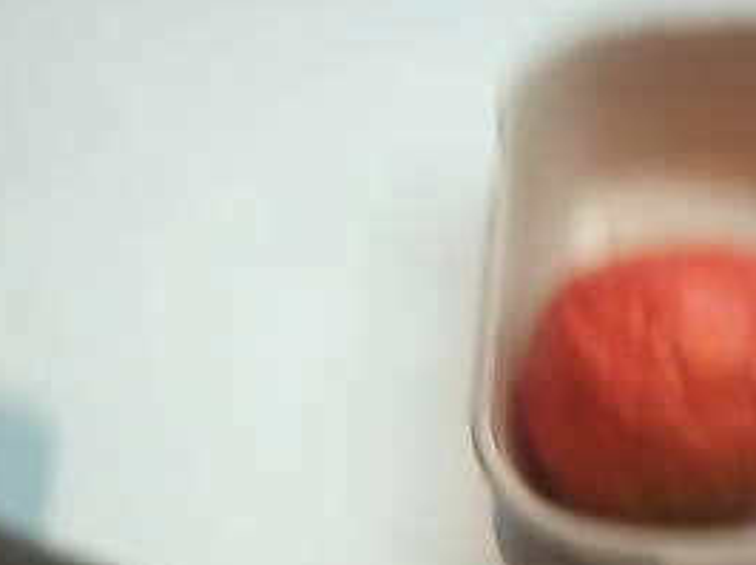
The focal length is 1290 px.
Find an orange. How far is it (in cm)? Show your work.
Pixel: (663, 393)
Opposite edges: (663, 251), (663, 520)
Size in the image = 520 − 251 = 269 px
Real size ≈ 6.4 cm
Depth = focal length × real size ÷ size in the image = 1290 × 6.4 ÷ 269 = 30.7 cm
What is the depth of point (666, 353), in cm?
29.2
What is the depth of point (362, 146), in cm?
45.2
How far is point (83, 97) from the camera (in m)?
0.484
